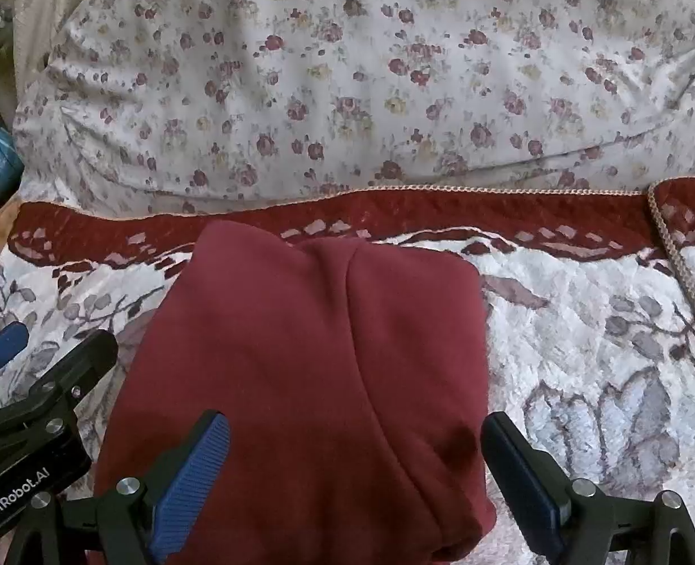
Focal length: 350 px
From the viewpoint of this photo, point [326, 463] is 12 cm away.
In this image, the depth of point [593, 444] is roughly 15 cm.
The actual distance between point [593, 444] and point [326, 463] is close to 15 cm.
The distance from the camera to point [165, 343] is 17 cm.
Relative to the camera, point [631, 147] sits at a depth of 31 cm.
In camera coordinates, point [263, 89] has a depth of 39 cm.
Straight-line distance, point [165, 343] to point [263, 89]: 36 cm.
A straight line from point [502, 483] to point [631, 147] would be 46 cm long.
